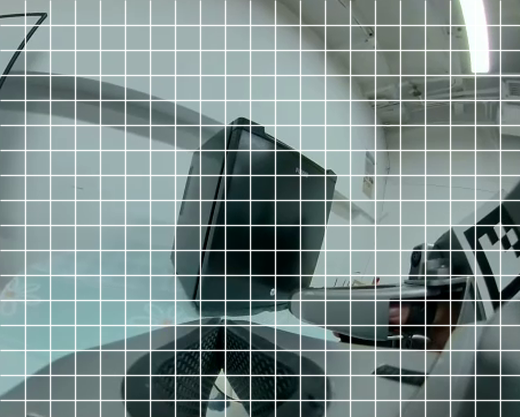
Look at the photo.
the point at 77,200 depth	55.5 cm
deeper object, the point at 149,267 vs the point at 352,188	the point at 352,188
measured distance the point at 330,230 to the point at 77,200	204.4 cm
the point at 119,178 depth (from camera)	68.5 cm
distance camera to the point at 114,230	67.3 cm
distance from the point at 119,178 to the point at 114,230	26.7 cm
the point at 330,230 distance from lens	179.8 cm
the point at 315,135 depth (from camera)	134.0 cm
